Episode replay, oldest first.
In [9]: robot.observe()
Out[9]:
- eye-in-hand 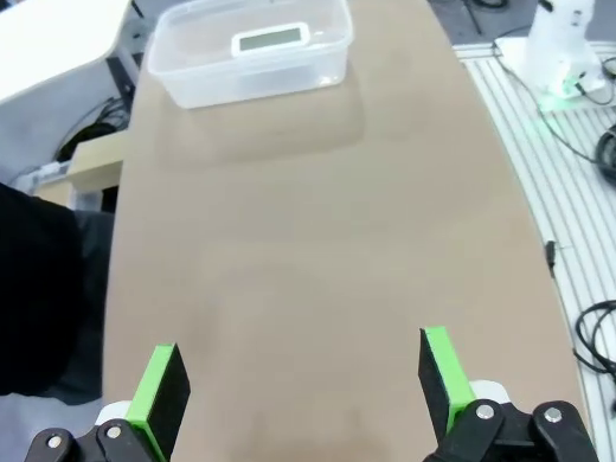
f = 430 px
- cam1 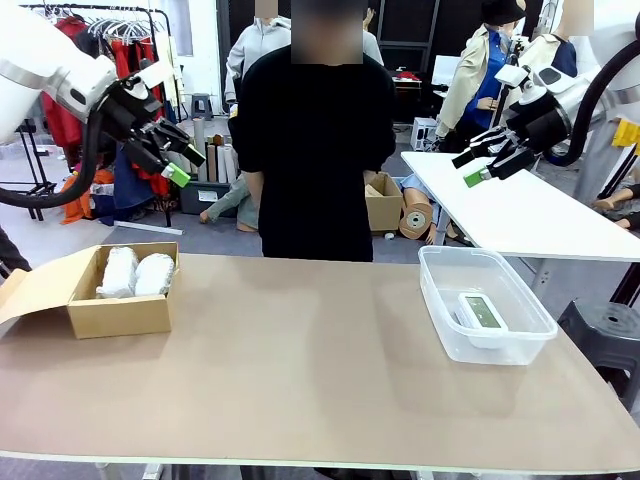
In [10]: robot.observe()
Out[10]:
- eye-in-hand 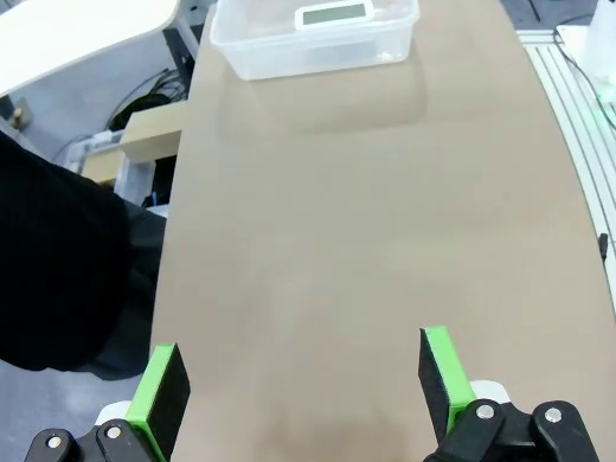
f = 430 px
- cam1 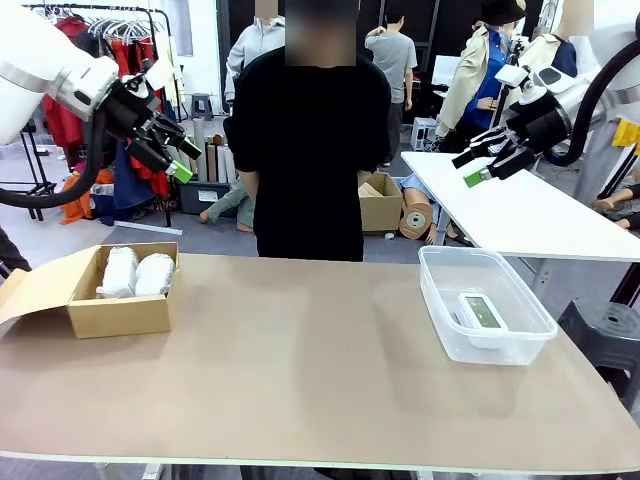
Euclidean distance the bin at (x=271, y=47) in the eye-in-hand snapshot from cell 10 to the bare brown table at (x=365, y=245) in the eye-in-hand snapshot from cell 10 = 34 cm
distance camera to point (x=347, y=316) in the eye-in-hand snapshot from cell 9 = 51 cm
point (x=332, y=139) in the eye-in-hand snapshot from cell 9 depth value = 64 cm
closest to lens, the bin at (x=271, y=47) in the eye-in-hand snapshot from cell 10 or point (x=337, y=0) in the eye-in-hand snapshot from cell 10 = the bin at (x=271, y=47) in the eye-in-hand snapshot from cell 10
